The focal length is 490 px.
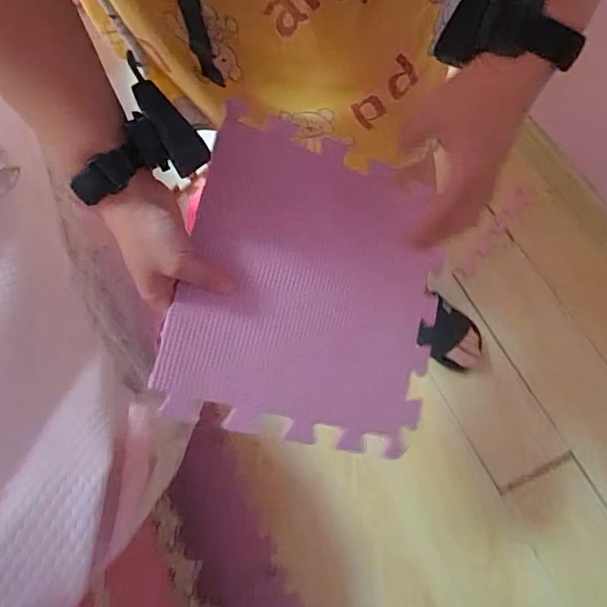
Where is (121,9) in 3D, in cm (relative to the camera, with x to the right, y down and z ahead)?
(-16.6, -26.8, 44.2)

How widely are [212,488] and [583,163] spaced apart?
1.011 meters

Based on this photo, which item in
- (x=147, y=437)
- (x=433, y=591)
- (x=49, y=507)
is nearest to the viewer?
(x=49, y=507)

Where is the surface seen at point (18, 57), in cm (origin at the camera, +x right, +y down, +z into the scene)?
(-18.8, -16.3, 32.1)

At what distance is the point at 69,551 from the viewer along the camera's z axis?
46.1 centimetres

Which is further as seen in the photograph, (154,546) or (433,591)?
(433,591)

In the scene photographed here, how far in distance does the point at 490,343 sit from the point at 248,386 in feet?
2.248

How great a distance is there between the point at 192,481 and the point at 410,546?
0.417m

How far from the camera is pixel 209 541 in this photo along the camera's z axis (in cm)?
87.6

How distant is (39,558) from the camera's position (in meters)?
0.448

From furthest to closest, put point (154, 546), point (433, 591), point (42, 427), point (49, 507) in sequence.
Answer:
point (433, 591)
point (154, 546)
point (42, 427)
point (49, 507)

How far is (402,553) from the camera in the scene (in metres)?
0.881

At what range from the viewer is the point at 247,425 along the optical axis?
1.428 ft

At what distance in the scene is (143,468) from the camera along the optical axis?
57.4cm

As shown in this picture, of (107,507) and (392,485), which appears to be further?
(392,485)

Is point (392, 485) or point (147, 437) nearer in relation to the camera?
point (147, 437)

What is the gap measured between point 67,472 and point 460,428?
2.289 feet

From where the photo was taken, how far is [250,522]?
0.926 metres

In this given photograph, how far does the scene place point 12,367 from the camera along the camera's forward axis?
54.3 centimetres

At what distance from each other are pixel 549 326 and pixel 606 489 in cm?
30.7

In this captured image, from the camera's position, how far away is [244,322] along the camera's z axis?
450mm

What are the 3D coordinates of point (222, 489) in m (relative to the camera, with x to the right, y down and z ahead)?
(-0.155, 0.356, 0.933)

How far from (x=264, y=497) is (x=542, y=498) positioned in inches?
19.91
